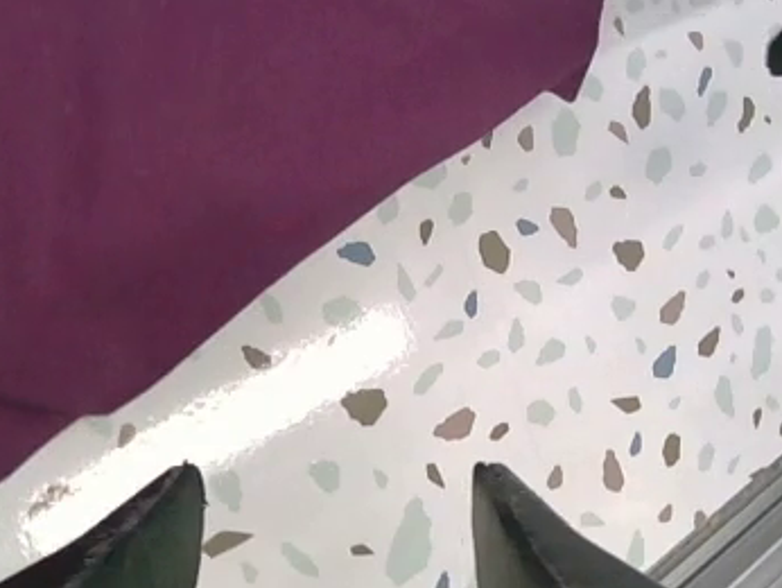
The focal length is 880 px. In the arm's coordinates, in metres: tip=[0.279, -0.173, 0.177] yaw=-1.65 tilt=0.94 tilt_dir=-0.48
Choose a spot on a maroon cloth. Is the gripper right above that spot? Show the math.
Maroon cloth: pixel (28, 62)
Where the gripper would land: (121, 398)
Gap right in the image ~ -0.035 m
Gap up in the image ~ 0.097 m
Image right, in the arm's axes = (cos(yaw), sin(yaw)) = (cos(-1.65), sin(-1.65)) = (-0.079, -0.997)
Image up, in the arm's axes = (-sin(yaw), cos(yaw)) = (0.997, -0.079)
Move = gap right * image right + gap up * image up = -0.035 * (-0.079, -0.997) + 0.097 * (0.997, -0.079) = (0.099, 0.027) m
New position = tip + move = (0.279, -0.173) + (0.099, 0.027) = (0.378, -0.146) m
Distance to move = sqrt(0.099**2 + 0.027**2) = 0.103 m
Lined up (within 0.02 m)? 0.103 >= 0.02, so no
